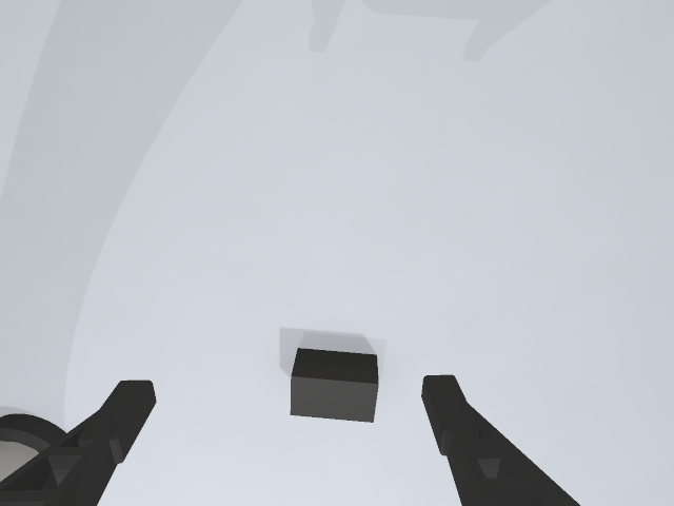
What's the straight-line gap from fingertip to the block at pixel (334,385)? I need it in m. 0.191
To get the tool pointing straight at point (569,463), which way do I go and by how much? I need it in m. 0.235 right, 0.236 down
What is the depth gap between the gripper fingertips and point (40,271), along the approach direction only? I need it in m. 0.196
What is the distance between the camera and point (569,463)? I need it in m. 0.358
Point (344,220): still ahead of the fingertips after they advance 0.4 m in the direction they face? no
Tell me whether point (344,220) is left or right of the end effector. right
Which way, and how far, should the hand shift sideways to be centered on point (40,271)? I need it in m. 0.215 left
